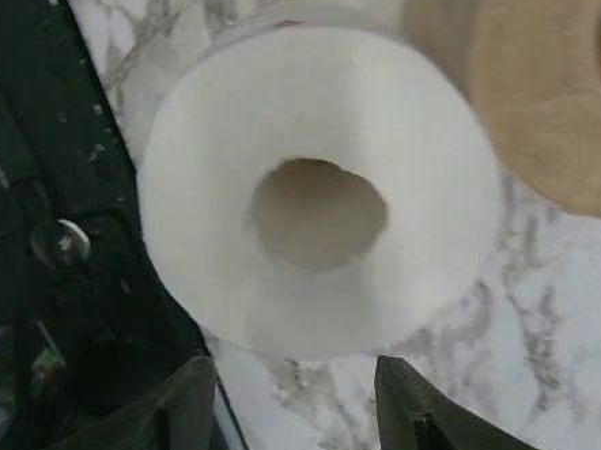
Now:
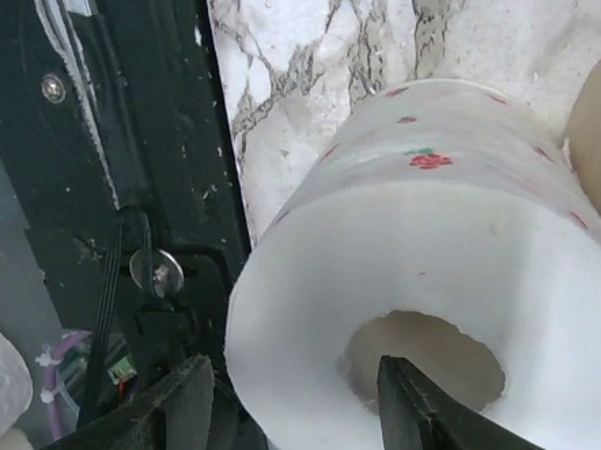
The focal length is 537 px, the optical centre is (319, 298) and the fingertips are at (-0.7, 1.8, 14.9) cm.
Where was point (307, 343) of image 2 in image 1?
[214, 208]
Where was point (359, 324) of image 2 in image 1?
[257, 180]
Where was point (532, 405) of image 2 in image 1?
[413, 226]
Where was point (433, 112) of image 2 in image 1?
[285, 12]
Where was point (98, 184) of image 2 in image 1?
out of view
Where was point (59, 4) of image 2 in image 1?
out of view
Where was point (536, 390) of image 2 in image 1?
[413, 211]
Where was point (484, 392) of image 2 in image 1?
[372, 223]
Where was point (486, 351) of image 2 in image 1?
[365, 183]
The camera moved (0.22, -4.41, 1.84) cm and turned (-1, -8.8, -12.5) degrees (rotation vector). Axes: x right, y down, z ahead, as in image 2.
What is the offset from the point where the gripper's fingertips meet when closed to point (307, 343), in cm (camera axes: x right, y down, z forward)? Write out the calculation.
Same point in image 1: (214, 208)
Lens distortion: small
Corrected for the turn = (214, 208) rotated by (1, 8.8, 12.5) degrees = (320, 188)
Disparity in y = 188 − 343 = -155 px
Pixels from centre = 188 − 298 = -110 px
Depth = (focal length × move down − pixels from centre × move ahead) ÷ disparity = (537 × (-4.41) − (-110) × 1.84) ÷ (-155) = (-2368.17 − (-202.4)) ÷ (-155) = -2165.77 ÷ (-155) = 14.0 cm
Right of the camera = (x − centre x) × depth ÷ focal length = (307 − 319) × 14.0 ÷ 537 = -0.3 cm
Down from the camera = (y − centre y) × depth ÷ focal length = (343 − 298) × 14.0 ÷ 537 = 1.2 cm
From the fingertips = (right, down, depth) − fingertips = (-0.3, 1.2, 14.0) − (-0.7, 1.8, 14.9) = (0.4, -0.6, -0.9) cm
Between the fingers? maybe
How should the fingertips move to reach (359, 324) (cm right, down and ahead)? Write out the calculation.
Same point in image 1: (257, 180)
Lens distortion: small
Corrected for the turn = (257, 180) rotated by (1, 8.8, 12.5) degrees = (367, 169)
Disparity in y = 169 − 324 = -155 px
Pixels from centre = 169 − 298 = -129 px
Depth = (focal length × move down − pixels from centre × move ahead) ÷ disparity = (537 × (-4.41) − (-129) × 1.84) ÷ (-155) = (-2368.17 − (-237.36)) ÷ (-155) = -2130.81 ÷ (-155) = 13.7 cm
Right of the camera = (x − centre x) × depth ÷ focal length = (359 − 319) × 13.7 ÷ 537 = 1.0 cm
Down from the camera = (y − centre y) × depth ÷ focal length = (324 − 298) × 13.7 ÷ 537 = 0.7 cm
From the fingertips = (right, down, depth) − fingertips = (1.0, 0.7, 13.7) − (-0.7, 1.8, 14.9) = (1.7, -1.1, -1.2) cm
Between the fingers? maybe
